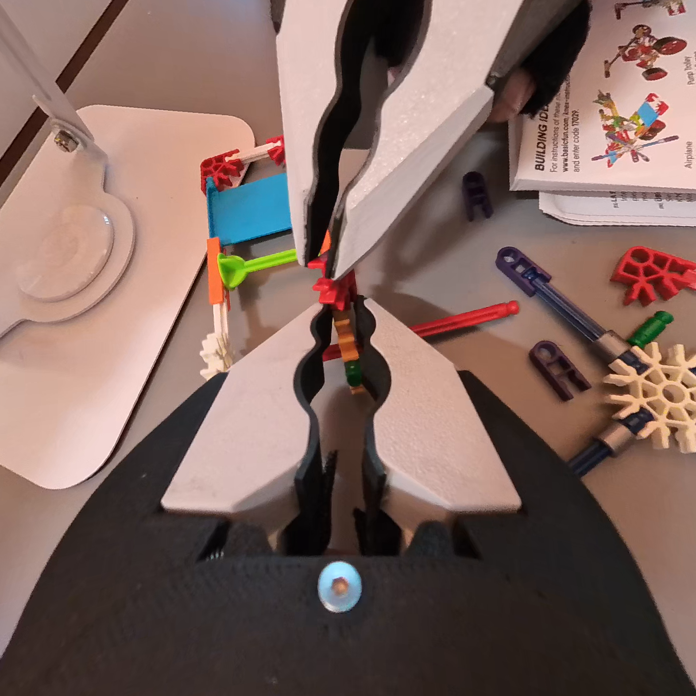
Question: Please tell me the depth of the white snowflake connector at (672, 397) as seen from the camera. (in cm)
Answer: approximately 13 cm

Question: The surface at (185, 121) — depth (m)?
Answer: approximately 0.22 m

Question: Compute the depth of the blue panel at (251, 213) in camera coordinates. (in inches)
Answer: approximately 7 in

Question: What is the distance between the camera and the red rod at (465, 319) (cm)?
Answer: approximately 15 cm

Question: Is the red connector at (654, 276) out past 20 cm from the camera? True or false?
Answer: false

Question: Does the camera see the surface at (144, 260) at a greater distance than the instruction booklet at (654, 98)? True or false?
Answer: true

